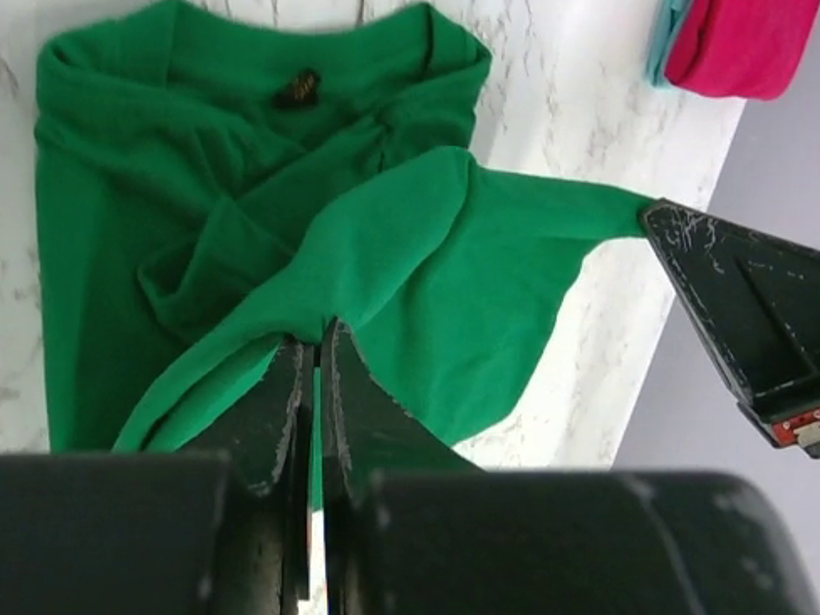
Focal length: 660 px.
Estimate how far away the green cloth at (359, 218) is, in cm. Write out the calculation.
Real size ≈ 22.1 cm
Endpoints: (40, 228), (638, 210)
Size in pixels = √((638 - 40)² + (228 - 210)²) = 598 px
Distance = focal length · real size / size in pixels = 660 · 22.1 / 598 = 24.4 cm
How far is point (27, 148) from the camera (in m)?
0.202
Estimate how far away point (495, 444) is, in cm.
50.7
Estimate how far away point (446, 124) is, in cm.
29.9
